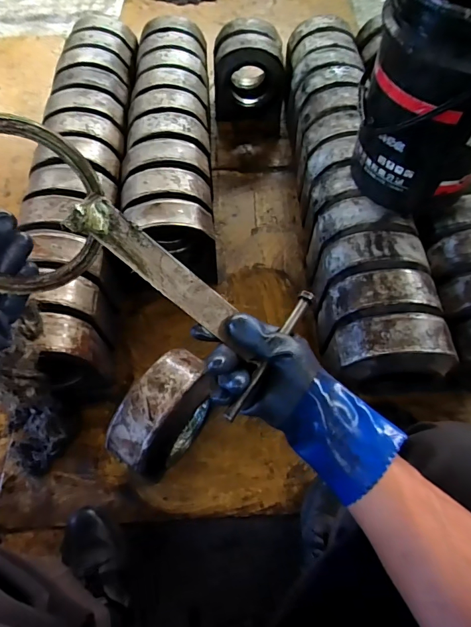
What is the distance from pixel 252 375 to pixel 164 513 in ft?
1.81

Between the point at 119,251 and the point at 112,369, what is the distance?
627mm

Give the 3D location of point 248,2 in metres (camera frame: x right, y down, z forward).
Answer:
(0.066, -1.588, 1.962)

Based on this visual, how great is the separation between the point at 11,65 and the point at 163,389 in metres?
1.74

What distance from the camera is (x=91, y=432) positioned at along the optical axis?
0.84m

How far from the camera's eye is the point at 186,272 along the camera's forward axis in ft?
1.24

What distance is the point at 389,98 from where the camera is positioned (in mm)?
684

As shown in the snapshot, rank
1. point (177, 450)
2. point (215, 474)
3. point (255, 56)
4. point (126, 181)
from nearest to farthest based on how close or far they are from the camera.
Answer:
point (177, 450) < point (215, 474) < point (126, 181) < point (255, 56)

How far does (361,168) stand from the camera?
2.741 feet

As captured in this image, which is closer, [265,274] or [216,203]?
[265,274]

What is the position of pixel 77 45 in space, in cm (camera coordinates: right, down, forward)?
(-49.9, -84.6, 121.0)

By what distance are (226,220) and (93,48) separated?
0.69 m

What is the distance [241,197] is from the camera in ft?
4.00

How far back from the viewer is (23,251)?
38.0cm

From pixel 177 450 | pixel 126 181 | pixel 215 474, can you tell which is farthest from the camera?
pixel 126 181

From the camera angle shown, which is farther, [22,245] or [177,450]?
[177,450]

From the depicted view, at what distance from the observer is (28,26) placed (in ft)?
5.99

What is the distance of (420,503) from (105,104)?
1170 mm

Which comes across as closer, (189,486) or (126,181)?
(189,486)

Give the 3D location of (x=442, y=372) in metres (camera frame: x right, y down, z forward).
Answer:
(0.397, 0.112, 0.735)

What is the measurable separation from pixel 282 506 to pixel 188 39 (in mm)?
1377

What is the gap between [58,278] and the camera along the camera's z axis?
0.39 m

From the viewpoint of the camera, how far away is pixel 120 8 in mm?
1866
